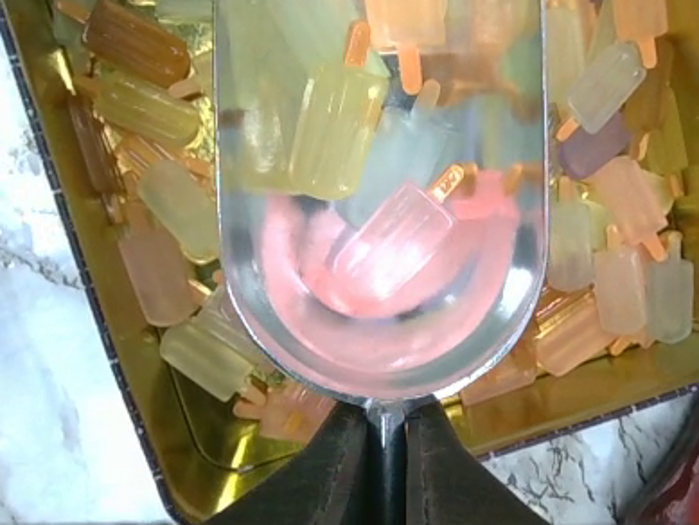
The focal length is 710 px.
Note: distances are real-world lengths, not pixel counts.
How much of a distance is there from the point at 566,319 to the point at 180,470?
0.12 meters

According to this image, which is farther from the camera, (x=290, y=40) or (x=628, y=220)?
(x=628, y=220)

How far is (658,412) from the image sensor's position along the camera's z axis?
23.3 centimetres

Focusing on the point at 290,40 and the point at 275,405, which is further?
the point at 275,405

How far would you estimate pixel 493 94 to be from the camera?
13.3 cm

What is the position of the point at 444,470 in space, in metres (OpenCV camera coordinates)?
(0.013, 0.029, 0.096)

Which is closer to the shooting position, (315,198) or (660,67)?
(315,198)

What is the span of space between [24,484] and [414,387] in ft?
0.52

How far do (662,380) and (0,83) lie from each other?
0.675ft

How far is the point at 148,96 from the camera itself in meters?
0.21

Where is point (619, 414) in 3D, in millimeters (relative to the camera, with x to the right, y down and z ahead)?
(70, 39, 175)

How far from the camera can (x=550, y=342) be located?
0.22 metres

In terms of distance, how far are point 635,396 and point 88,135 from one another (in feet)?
0.54

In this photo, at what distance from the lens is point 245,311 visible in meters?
0.12

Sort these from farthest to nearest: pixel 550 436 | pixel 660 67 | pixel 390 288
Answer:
pixel 660 67 > pixel 550 436 > pixel 390 288

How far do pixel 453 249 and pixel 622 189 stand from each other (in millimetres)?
110

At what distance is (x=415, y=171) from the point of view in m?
0.13

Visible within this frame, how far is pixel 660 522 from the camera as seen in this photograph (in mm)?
210

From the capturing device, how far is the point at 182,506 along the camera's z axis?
0.560 ft

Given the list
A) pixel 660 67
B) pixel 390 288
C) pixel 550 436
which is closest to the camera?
pixel 390 288

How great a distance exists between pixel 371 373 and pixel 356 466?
0.03 metres

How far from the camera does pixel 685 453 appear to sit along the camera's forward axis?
218 millimetres

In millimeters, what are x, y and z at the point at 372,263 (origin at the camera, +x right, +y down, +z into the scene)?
(4, 0, 127)
